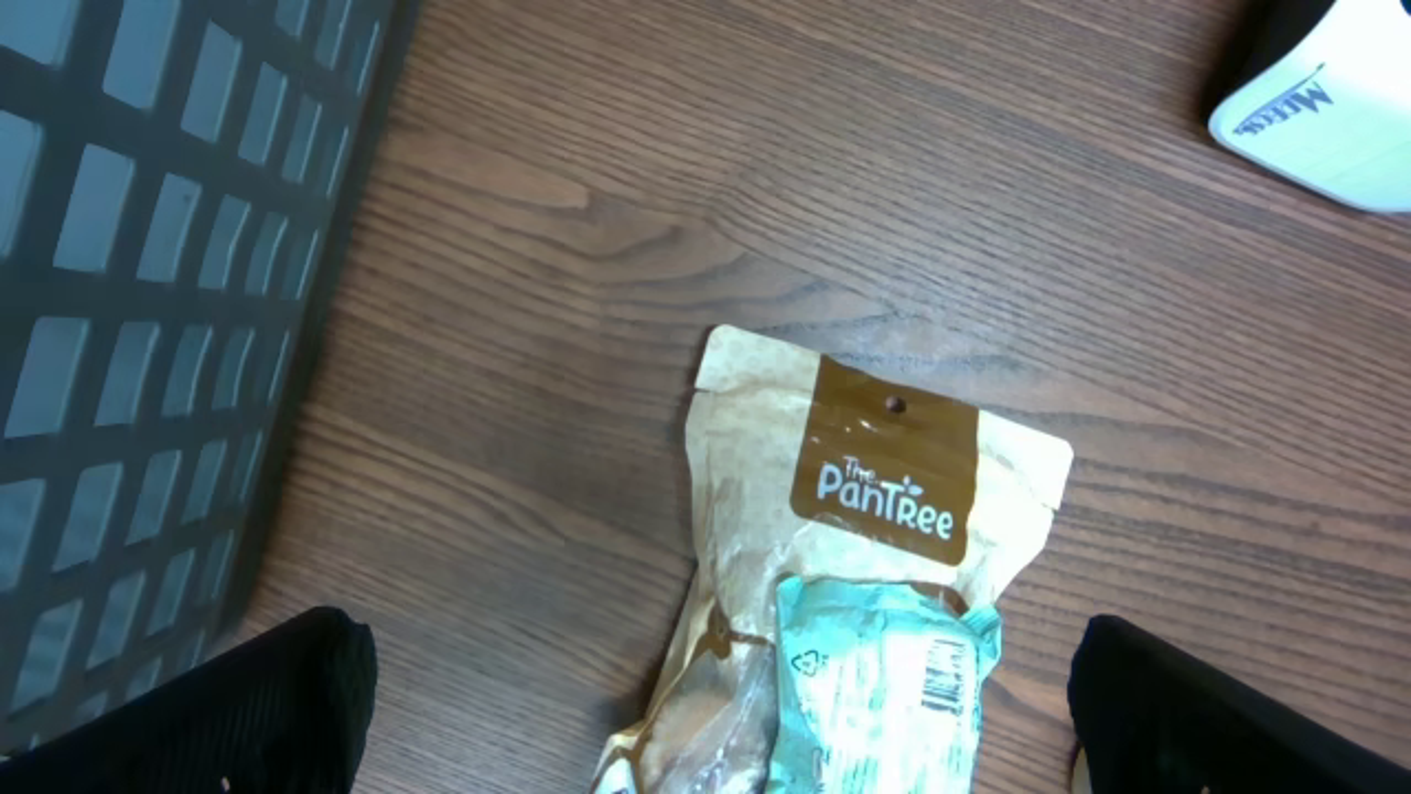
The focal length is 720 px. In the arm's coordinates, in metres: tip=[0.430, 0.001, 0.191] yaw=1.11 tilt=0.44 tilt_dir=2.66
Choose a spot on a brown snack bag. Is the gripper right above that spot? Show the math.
Brown snack bag: at (869, 484)
Where the gripper would land: (699, 484)
Offset right in the picture: about 0.060 m
Offset up in the picture: about 0.002 m
Picture right, in the arm's axes = (cos(yaw), sin(yaw)) = (cos(1.11), sin(1.11)) = (0.445, 0.896)
Picture up, in the arm's axes = (-sin(yaw), cos(yaw)) = (-0.896, 0.445)
Move = offset right * picture right + offset up * picture up = 0.060 * (0.445, 0.896) + 0.002 * (-0.896, 0.445) = (0.025, 0.055) m
Target = tip + move = (0.430, 0.001) + (0.025, 0.055) = (0.455, 0.056) m
Length of the move = sqrt(0.025^2 + 0.055^2) = 0.060 m
Lined up (within 0.02 m)? 0.060 >= 0.02, so no
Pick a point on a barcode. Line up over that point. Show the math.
Barcode: at (949, 651)
Where the gripper would land: (699, 484)
Offset right in the picture: about 0.083 m
Offset up in the picture: about -0.051 m
Picture right, in the arm's axes = (cos(yaw), sin(yaw)) = (cos(1.11), sin(1.11)) = (0.445, 0.896)
Picture up, in the arm's axes = (-sin(yaw), cos(yaw)) = (-0.896, 0.445)
Move = offset right * picture right + offset up * picture up = 0.083 * (0.445, 0.896) + (-0.051) * (-0.896, 0.445) = (0.083, 0.052) m
Target = tip + move = (0.430, 0.001) + (0.083, 0.052) = (0.513, 0.053) m
Length of the move = sqrt(0.083^2 + 0.052^2) = 0.098 m
Lined up already (within 0.02 m)? 0.098 >= 0.02, so no
